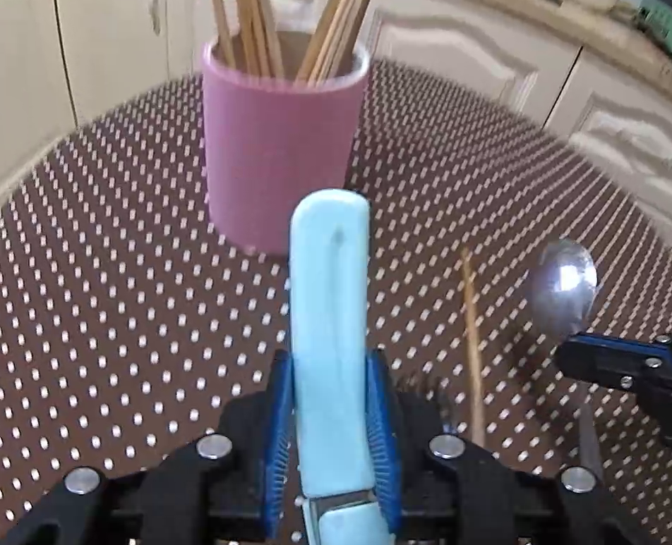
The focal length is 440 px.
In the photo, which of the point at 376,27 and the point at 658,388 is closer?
the point at 658,388

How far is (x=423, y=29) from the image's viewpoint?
0.652 meters

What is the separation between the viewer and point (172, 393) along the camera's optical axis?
192 millimetres

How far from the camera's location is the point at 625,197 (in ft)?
1.221

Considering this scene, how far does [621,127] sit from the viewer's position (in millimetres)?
634

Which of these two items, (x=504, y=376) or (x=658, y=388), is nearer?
(x=658, y=388)

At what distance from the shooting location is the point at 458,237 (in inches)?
11.37

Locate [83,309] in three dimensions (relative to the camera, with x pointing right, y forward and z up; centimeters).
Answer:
(-13.6, 20.8, -2.1)

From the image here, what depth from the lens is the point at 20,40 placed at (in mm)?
767

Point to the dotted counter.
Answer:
(97, 291)

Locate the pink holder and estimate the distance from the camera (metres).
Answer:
[284,150], 0.194 metres

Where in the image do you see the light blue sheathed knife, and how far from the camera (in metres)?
(330, 319), 0.117 metres

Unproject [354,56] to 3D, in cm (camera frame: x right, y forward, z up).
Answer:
(1.0, 20.7, 11.2)

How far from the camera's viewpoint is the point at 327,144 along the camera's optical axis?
20.1 centimetres

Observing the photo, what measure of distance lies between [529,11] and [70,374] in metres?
0.745

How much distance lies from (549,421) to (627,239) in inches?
8.41

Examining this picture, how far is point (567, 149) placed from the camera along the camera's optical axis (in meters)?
0.405

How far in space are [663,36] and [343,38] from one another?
872 mm

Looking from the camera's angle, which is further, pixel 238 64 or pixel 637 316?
pixel 637 316

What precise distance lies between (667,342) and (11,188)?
1385 mm
